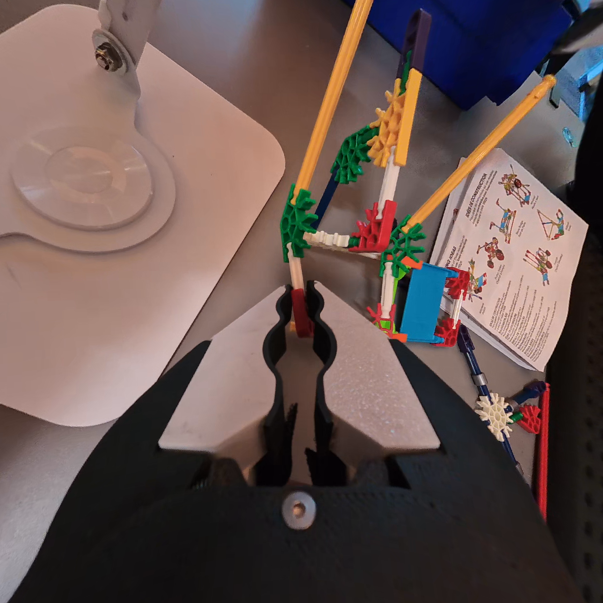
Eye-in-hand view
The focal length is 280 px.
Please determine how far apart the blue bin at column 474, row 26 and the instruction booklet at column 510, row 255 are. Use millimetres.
221
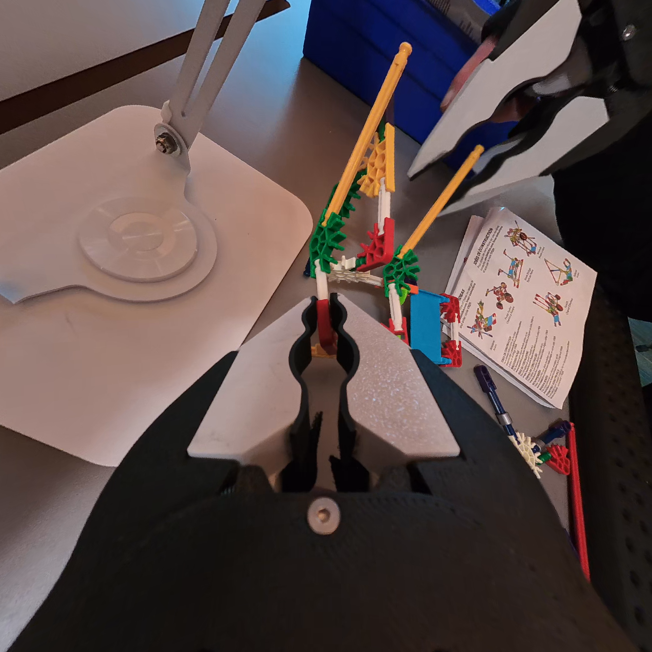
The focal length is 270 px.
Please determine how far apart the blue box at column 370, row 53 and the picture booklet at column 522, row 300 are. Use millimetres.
318
